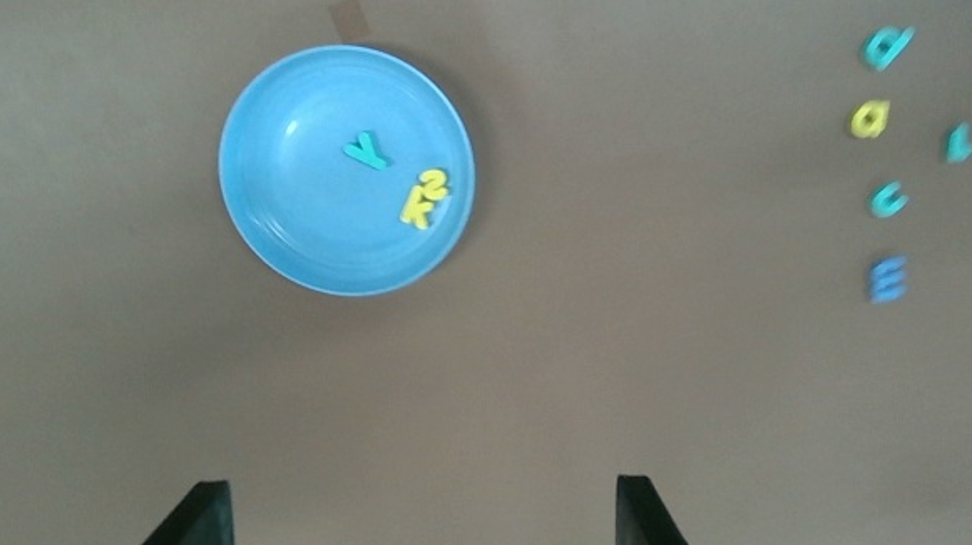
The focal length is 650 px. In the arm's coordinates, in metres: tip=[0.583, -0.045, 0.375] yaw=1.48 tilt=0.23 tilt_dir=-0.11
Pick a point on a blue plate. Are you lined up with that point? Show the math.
Blue plate: pixel (288, 194)
Spot straight below the gripper: (457, 175)
Offset right in the picture ≈ -0.138 m
Offset up in the picture ≈ -0.015 m
Picture right, in the arm's axes = (cos(yaw), sin(yaw)) = (cos(1.48), sin(1.48)) = (0.091, 0.996)
Picture up, in the arm's axes = (-sin(yaw), cos(yaw)) = (-0.996, 0.091)
Move = offset right × picture right + offset up × picture up = -0.138 × (0.091, 0.996) + (-0.015) × (-0.996, 0.091) = (0.002, -0.139) m
Target = tip + move = (0.583, -0.045) + (0.002, -0.139) = (0.585, -0.184) m
Length of the move = √(0.002² + (-0.139)²) = 0.139 m
Lined up (within 0.02 m)? 0.139 ≥ 0.02, so no
